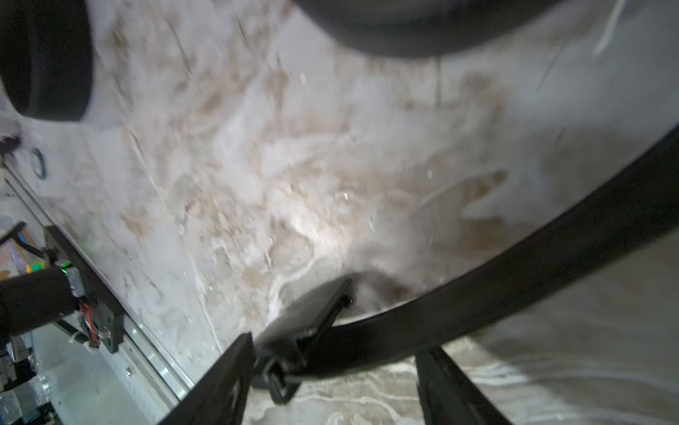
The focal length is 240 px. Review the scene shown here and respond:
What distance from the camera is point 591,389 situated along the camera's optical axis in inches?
3.43

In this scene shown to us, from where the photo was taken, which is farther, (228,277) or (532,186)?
(228,277)

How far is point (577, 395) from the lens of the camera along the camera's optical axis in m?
0.089

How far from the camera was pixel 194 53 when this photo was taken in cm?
15.5

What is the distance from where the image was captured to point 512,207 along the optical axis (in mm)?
89

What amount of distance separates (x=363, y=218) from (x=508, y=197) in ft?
0.194

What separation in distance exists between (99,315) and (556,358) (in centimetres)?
42.7

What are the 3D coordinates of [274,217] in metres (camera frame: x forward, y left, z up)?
(0.145, 0.036, -0.003)

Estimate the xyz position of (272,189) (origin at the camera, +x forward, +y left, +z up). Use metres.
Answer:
(0.143, 0.037, 0.012)

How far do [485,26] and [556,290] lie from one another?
0.300 ft

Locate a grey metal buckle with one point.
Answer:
[305, 313]

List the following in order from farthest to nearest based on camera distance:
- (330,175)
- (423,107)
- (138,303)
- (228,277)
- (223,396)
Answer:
(138,303), (228,277), (330,175), (423,107), (223,396)

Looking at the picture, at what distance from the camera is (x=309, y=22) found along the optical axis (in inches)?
4.53

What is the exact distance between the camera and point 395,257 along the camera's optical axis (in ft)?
0.374

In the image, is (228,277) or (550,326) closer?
(550,326)

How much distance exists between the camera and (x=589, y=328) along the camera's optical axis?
85 mm

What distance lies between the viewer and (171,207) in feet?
0.643

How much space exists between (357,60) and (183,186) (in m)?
0.155
